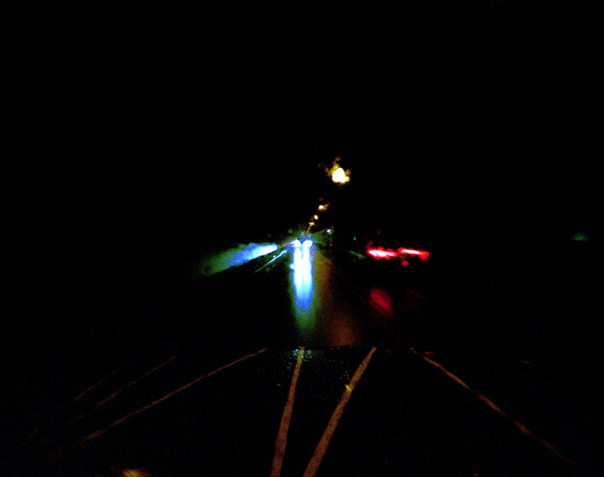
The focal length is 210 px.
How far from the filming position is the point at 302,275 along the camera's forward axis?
951cm

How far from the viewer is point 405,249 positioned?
6358 millimetres

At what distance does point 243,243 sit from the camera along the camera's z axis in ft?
42.6

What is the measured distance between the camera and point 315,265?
12.8 m

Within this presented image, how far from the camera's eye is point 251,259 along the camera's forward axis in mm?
14035

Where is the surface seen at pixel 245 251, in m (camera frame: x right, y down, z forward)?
(-3.55, 0.66, 13.02)

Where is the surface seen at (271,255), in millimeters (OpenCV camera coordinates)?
(-2802, 1310, 18481)

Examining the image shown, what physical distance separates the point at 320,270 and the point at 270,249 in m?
12.2

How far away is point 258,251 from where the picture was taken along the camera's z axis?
54.2 ft

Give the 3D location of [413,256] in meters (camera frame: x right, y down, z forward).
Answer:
(3.22, 0.46, 6.19)

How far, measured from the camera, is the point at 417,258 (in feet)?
20.0

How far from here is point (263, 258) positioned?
1670 cm

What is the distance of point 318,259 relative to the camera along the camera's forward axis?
17.0 metres

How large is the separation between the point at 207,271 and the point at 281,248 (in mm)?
24019

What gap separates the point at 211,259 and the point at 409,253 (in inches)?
273
